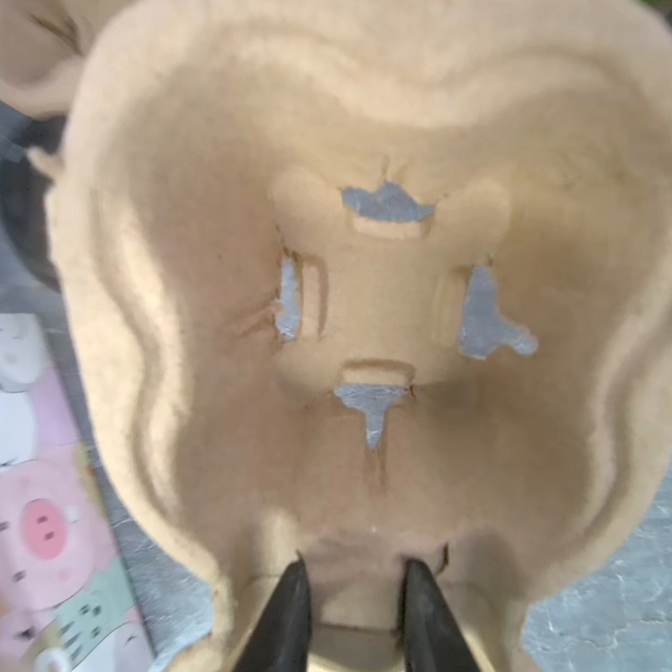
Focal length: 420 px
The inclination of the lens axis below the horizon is 81°.
